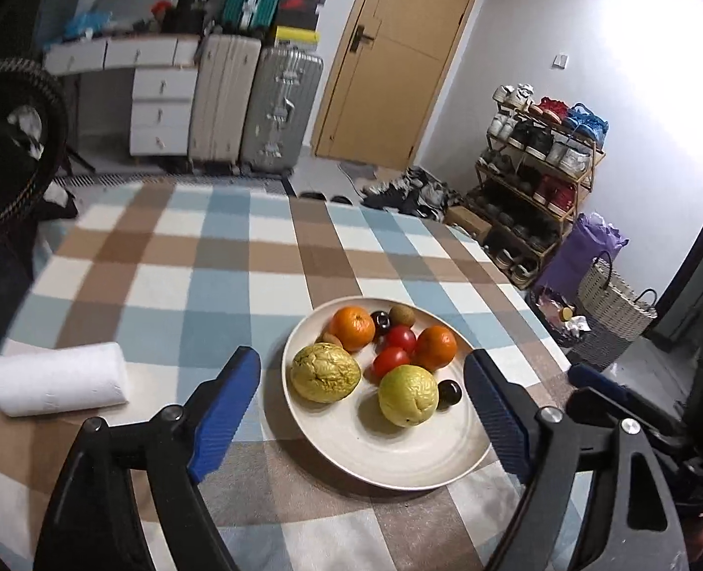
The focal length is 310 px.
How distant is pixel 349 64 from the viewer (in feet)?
6.507

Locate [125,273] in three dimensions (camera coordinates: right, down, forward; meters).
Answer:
(-0.267, -0.010, 0.290)

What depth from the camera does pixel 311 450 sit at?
220 millimetres

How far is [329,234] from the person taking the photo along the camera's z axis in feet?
1.596

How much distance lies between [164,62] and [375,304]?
5.395 feet

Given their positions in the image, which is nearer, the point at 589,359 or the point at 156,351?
the point at 156,351

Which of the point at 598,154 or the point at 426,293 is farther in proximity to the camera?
the point at 598,154

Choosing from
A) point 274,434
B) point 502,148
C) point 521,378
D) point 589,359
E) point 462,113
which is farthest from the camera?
point 462,113

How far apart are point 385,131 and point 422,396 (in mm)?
2799

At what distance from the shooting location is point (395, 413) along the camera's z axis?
8.71 inches

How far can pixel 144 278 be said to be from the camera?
0.295 meters

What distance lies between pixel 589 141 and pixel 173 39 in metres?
2.275

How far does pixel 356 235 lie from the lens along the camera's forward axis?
1.674ft

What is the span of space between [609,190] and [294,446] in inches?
81.86

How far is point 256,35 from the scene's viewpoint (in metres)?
1.188

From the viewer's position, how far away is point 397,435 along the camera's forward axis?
24.9 cm

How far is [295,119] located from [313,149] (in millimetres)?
883

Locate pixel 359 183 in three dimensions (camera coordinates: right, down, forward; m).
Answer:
(0.058, -0.780, 2.262)

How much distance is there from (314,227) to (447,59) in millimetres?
2832

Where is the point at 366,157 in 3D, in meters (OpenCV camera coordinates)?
(0.135, -1.191, 2.688)

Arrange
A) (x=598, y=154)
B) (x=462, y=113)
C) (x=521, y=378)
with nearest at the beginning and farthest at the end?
(x=521, y=378), (x=598, y=154), (x=462, y=113)

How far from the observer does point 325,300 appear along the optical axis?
36.5 cm
